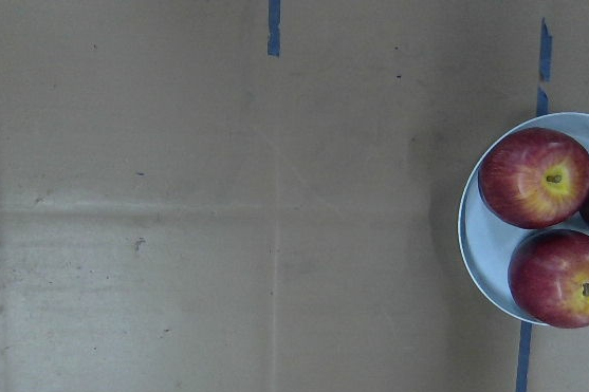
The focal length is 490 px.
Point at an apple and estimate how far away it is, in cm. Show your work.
Position in the image: (535, 176)
Endpoints: (487, 156), (584, 199)
Apparent size = √((584 - 487)² + (199 - 156)²) = 106 px
Physical size ≈ 7.7 cm
Distance = focal length · physical size / apparent size = 490 · 7.7 / 106 = 35.6 cm
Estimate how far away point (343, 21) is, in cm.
41.9
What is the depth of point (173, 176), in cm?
43.1
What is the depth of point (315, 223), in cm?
43.7
